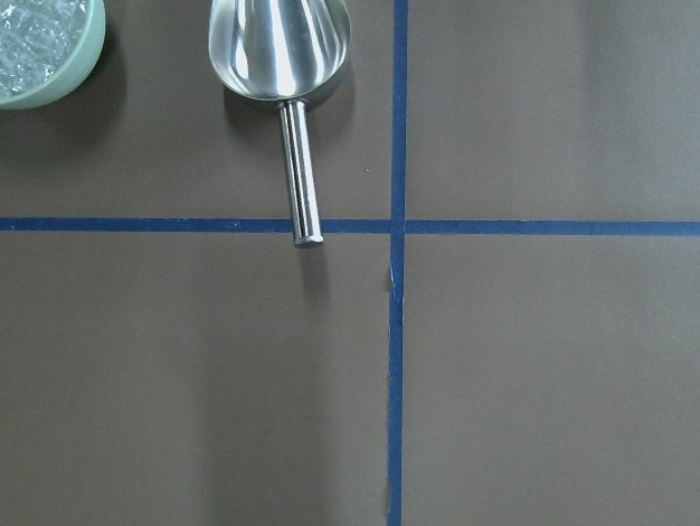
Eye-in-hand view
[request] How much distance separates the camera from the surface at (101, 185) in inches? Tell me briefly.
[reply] That's 15.2 inches.
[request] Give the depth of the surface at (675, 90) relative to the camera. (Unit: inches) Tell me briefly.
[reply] I'd say 14.5 inches.
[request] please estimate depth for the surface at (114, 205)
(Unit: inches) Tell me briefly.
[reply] It's roughly 15.2 inches from the lens.
